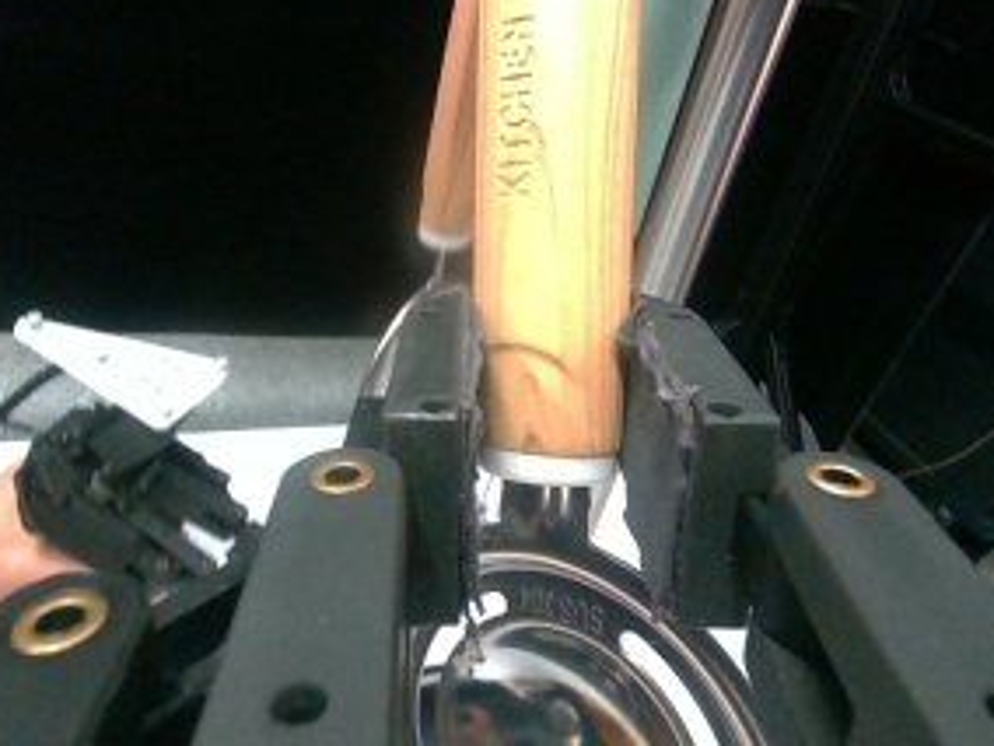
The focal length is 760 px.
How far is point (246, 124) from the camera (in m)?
1.17
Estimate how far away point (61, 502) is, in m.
0.32
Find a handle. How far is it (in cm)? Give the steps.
Location: (554, 169)
Edge pixels: (473, 194), (631, 196)
Span in pixels = √((631 - 473)² + (196 - 194)²) = 158 px
Physical span ≈ 2.1 cm
Distance = focal length × physical span / span in pixels = 760 × 2.1 / 158 = 10.1 cm
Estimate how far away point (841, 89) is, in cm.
126.4
